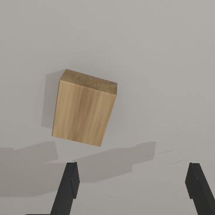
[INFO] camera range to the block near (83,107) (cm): 13.7
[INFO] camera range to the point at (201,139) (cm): 17.0
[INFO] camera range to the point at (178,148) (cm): 17.6
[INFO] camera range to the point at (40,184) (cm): 21.1
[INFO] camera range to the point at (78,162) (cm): 19.1
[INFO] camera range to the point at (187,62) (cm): 13.7
